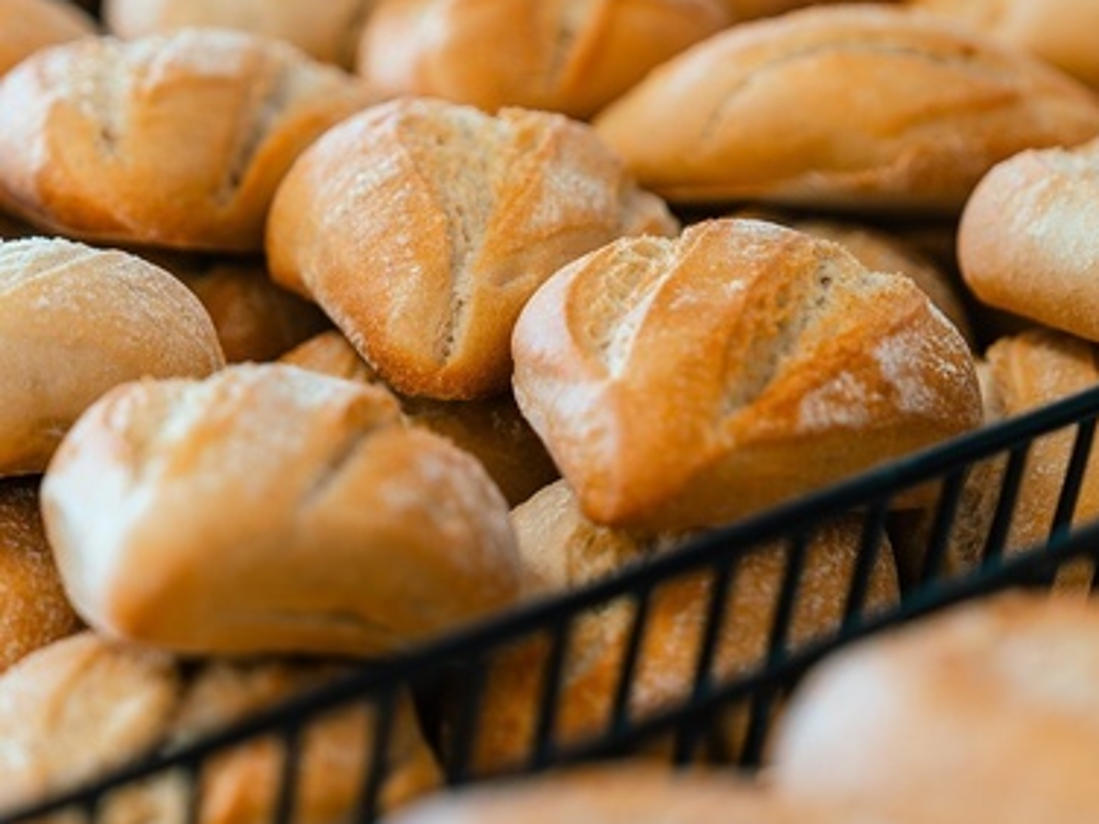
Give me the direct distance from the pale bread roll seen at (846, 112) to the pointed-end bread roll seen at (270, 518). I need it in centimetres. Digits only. 22.7
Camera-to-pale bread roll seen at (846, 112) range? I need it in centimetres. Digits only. 76.9
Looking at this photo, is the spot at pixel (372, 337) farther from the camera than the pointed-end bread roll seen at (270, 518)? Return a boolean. True
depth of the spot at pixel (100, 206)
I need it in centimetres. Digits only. 74.4
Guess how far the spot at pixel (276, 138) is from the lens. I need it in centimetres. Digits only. 76.7
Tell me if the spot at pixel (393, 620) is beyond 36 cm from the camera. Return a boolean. True
